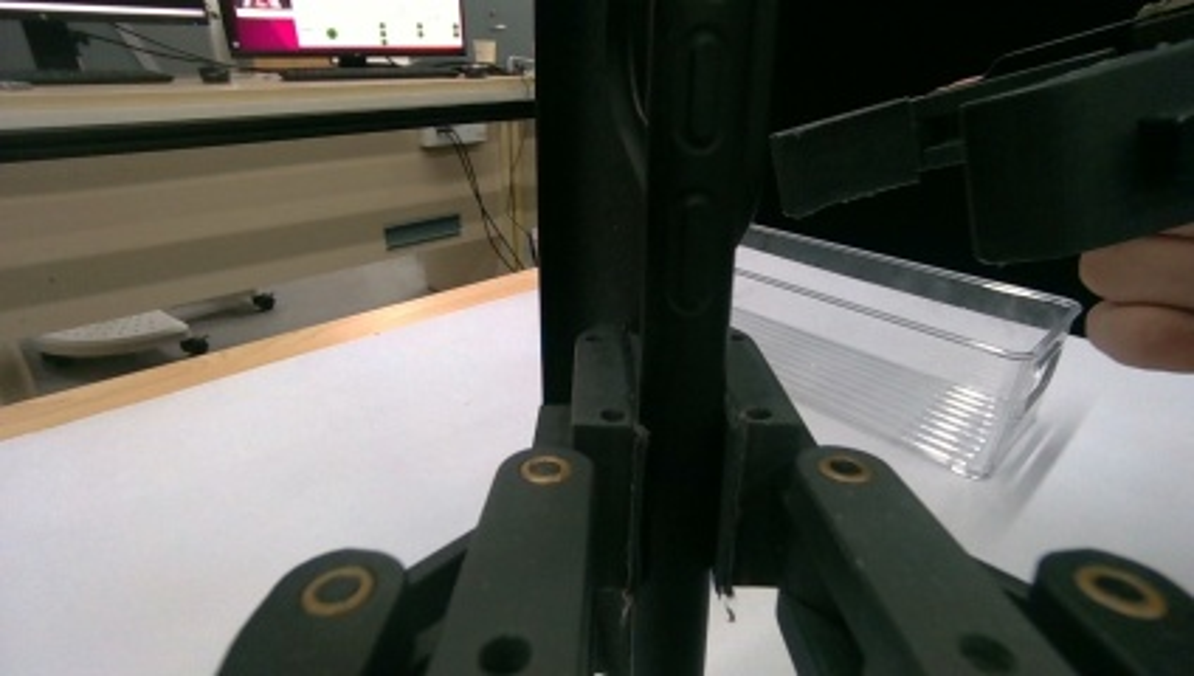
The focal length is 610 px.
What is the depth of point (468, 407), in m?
0.376
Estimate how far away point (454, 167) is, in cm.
159.4
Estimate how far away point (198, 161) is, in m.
1.222
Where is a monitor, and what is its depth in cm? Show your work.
Position in the image: (344, 32)
Endpoints: (226, 32), (463, 32)
Size in the image = 463 - 226 = 237 px
True size ≈ 60.3 cm
Depth = focal length * true size / size in the image = 610 * 60.3 / 237 = 155.2 cm
